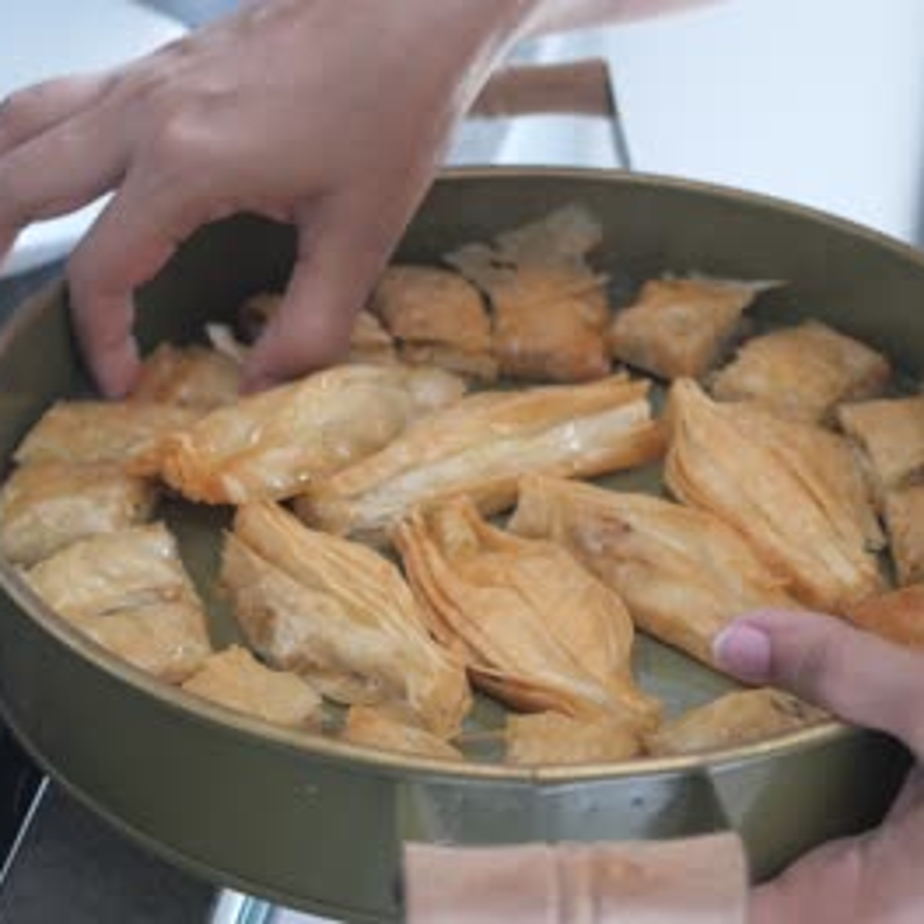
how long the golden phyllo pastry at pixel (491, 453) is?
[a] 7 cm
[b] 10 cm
b
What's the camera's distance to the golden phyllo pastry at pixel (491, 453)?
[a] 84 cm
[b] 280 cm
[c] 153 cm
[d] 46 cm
a
